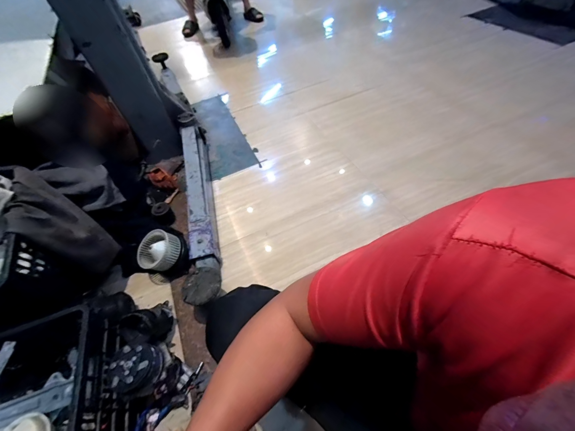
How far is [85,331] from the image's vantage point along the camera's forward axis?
0.64 meters

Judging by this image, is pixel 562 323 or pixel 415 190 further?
pixel 415 190

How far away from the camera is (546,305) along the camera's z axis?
145 mm

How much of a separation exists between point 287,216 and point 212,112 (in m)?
0.99

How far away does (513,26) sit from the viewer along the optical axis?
1.74m

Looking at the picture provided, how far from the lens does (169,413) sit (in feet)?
2.41

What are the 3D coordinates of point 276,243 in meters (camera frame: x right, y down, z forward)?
(-0.044, 0.114, 1.073)

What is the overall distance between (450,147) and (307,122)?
84.3 centimetres

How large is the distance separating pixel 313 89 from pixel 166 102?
112.9 centimetres

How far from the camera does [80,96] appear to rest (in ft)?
3.51

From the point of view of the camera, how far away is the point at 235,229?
1132mm

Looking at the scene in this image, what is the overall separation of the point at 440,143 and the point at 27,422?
1956 mm

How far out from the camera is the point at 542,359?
0.14 meters

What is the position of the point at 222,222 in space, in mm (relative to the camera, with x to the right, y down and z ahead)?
(-291, 29, 1159)

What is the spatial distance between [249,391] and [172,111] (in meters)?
1.34

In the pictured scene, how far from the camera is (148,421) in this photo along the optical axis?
2.375 feet

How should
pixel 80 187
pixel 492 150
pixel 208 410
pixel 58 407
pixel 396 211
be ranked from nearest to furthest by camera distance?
pixel 208 410, pixel 58 407, pixel 80 187, pixel 396 211, pixel 492 150

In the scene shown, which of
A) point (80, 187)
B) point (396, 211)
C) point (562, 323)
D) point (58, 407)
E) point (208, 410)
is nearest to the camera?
point (562, 323)

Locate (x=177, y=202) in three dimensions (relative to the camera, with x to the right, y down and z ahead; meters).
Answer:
(-0.533, -0.064, 1.257)

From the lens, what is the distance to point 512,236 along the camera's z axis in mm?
157

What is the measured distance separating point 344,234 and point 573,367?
3.113 ft

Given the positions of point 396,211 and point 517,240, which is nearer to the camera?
point 517,240

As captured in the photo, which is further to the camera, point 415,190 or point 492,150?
point 492,150
